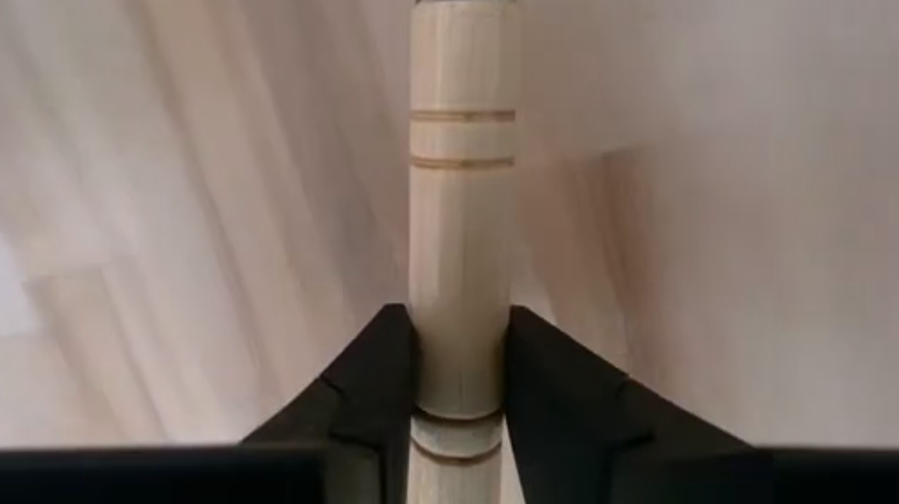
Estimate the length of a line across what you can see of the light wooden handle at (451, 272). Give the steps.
True span ≈ 1.6 cm
Edge pixels: (410, 272), (509, 273)
Span in the image = √((509 − 410)² + (273 − 272)²) = 99 px
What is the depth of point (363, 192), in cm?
12.5
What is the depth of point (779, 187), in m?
0.104
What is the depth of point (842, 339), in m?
0.109
